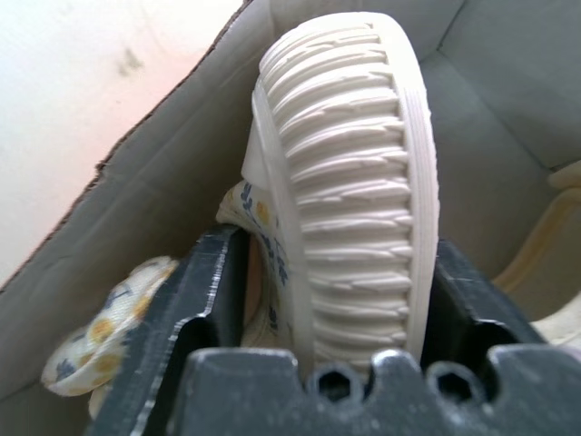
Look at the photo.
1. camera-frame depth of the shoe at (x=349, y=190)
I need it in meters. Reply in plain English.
From the viewpoint of this photo, the shoe at (x=349, y=190) is 0.058 meters away.
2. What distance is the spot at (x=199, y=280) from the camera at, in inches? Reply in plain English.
The distance from the camera to the spot at (x=199, y=280) is 2.6 inches.
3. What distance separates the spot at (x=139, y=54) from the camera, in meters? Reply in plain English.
The range from the camera to the spot at (x=139, y=54) is 0.137 meters.
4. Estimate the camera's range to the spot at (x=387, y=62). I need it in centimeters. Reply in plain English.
From the viewpoint of this photo, the spot at (x=387, y=62) is 6.1 centimeters away.
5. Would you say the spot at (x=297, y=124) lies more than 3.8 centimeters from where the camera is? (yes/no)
Yes
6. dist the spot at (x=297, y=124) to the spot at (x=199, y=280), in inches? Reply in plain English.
Measured point to point, the spot at (x=297, y=124) and the spot at (x=199, y=280) are 1.3 inches apart.
